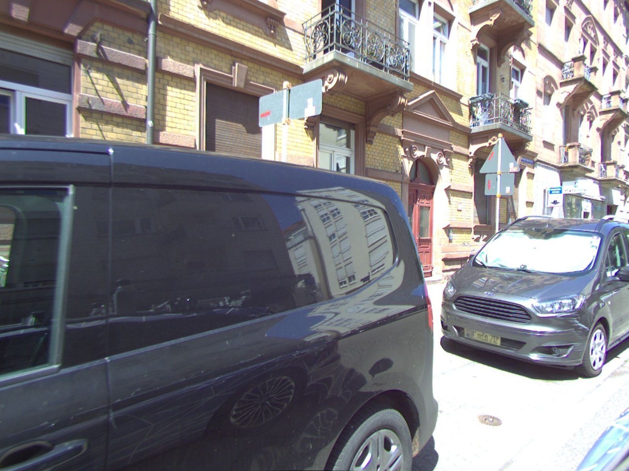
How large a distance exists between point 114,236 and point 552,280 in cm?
416

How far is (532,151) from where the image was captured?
14.7 m

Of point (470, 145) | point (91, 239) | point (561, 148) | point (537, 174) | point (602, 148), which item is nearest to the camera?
point (91, 239)

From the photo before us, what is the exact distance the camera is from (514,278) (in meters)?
4.19

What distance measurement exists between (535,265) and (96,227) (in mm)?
4660

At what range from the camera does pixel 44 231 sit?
105 cm

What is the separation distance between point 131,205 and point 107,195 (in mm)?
69

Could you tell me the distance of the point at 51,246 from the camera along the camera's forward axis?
3.50 ft

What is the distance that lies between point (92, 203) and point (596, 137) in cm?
2483

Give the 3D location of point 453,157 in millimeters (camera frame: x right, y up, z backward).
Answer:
(4006, 2185, -11320)

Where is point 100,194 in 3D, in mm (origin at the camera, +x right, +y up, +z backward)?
(-644, 119, -1169)

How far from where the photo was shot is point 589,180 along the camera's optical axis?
16146 millimetres

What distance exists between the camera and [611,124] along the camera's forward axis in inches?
850

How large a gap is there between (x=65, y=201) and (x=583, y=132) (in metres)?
23.4

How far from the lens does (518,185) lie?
1453 cm

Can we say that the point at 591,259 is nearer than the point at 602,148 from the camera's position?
Yes

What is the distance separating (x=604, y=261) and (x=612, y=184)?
72.7ft

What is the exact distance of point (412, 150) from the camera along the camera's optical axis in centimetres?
1004

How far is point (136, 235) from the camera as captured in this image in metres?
1.24

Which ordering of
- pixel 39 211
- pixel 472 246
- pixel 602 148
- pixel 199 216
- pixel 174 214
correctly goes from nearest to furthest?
pixel 39 211
pixel 174 214
pixel 199 216
pixel 472 246
pixel 602 148

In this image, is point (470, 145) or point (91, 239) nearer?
point (91, 239)

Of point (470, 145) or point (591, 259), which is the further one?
point (470, 145)

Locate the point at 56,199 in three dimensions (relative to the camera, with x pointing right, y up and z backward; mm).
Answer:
(-732, 99, -1098)
